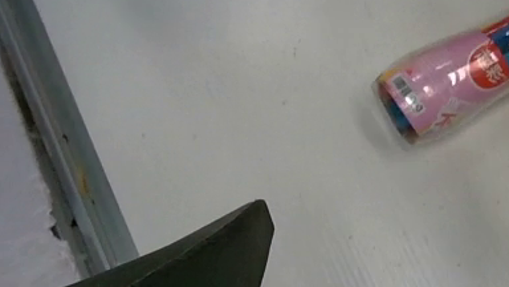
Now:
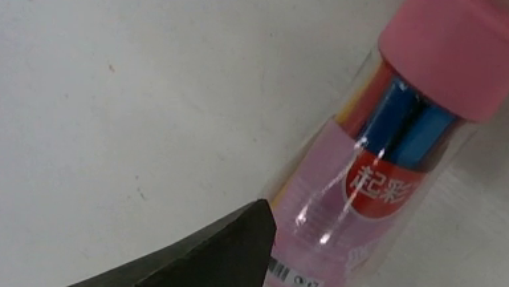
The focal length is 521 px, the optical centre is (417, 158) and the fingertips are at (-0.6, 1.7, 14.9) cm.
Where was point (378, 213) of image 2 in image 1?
[479, 82]
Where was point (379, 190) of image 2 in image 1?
[488, 66]
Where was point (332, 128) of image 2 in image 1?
[475, 29]
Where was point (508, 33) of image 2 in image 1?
out of view
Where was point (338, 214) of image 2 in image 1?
[459, 68]
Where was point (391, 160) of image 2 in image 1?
[503, 54]
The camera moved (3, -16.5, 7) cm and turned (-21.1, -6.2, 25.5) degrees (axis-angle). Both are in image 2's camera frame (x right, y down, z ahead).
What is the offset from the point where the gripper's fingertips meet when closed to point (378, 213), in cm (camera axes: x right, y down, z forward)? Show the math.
Match in image 1: (479, 82)
Lens distortion: small
Corrected for the turn = (479, 82) rotated by (21.1, 6.2, -25.5) degrees = (457, -170)
Parallax in y = -170 - 213 = -383 px
Pixels from centre = -170 - 158 = -328 px
Depth = (focal length * move down - pixels from centre * move ahead) / parallax = (521 * (-16.5) - (-328) * 7) / (-383) = (-8596.5 - (-2296)) / (-383) = -6300.5 / (-383) = 16.5 cm
Right of the camera = (x - centre x) * depth / focal length = (378 - 417) * 16.5 / 521 = -1.2 cm
Down from the camera = (y - centre y) * depth / focal length = (213 - 158) * 16.5 / 521 = 1.7 cm
Offset = (right, down, depth) - fingertips = (-1.2, 1.7, 16.5) - (-0.6, 1.7, 14.9) = (-0.6, 0.0, 1.6) cm
Between the fingers? maybe
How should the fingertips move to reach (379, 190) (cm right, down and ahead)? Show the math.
Match in image 1: (488, 66)
Lens distortion: small
Corrected for the turn = (488, 66) rotated by (21.1, 6.2, -25.5) degrees = (458, -195)
Parallax in y = -195 - 190 = -385 px
Pixels from centre = -195 - 158 = -353 px
Depth = (focal length * move down - pixels from centre * move ahead) / parallax = (521 * (-16.5) - (-353) * 7) / (-385) = (-8596.5 - (-2471)) / (-385) = -6125.5 / (-385) = 15.9 cm
Right of the camera = (x - centre x) * depth / focal length = (379 - 417) * 15.9 / 521 = -1.2 cm
Down from the camera = (y - centre y) * depth / focal length = (190 - 158) * 15.9 / 521 = 1.0 cm
Offset = (right, down, depth) - fingertips = (-1.2, 1.0, 15.9) - (-0.6, 1.7, 14.9) = (-0.6, -0.7, 1.0) cm
Between the fingers? maybe
